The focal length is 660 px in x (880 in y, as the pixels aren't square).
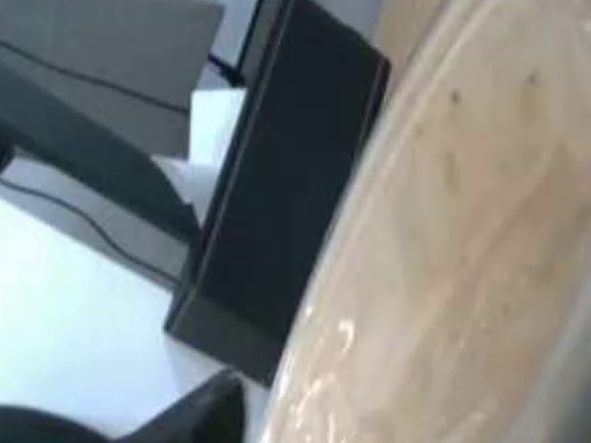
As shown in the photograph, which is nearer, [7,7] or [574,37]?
[574,37]

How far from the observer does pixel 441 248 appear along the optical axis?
0.605 feet

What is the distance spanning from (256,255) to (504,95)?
1.012ft

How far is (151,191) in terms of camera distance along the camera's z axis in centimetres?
70.3

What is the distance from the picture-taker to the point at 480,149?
6.80 inches

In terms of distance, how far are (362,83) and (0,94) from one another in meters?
0.354

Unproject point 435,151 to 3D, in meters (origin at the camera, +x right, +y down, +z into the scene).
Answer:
(0.040, -0.015, 0.184)

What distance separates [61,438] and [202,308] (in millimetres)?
110

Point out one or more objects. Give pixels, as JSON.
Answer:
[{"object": "bowl", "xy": [479, 342]}]

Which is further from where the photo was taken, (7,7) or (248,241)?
(7,7)

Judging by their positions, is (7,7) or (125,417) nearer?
(125,417)

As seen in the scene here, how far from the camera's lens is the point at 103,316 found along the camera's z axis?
541mm

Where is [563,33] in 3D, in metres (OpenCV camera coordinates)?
(0.061, -0.033, 0.147)

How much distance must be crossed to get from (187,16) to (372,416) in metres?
1.533

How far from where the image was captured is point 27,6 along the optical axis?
5.131 feet

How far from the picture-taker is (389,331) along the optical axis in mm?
195

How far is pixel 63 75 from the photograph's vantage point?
1.681m

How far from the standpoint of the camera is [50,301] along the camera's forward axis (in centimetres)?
53.3
